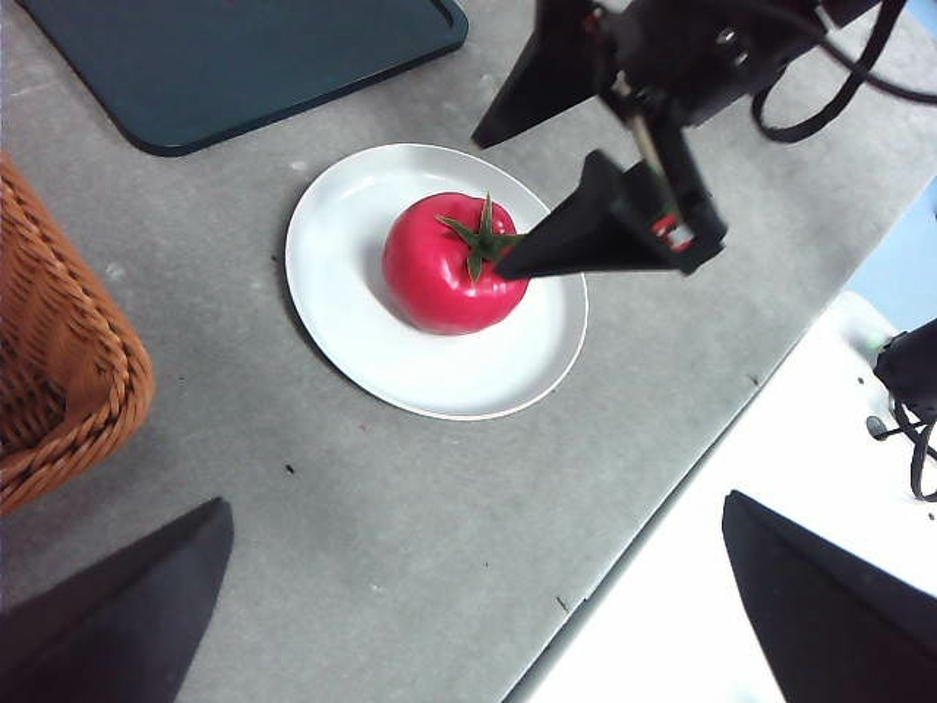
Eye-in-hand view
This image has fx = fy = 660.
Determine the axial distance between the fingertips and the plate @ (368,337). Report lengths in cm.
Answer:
25.2 cm.
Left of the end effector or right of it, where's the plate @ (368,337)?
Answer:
Left.
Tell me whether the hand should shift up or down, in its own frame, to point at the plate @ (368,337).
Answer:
Down.
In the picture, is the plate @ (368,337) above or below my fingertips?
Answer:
Above.
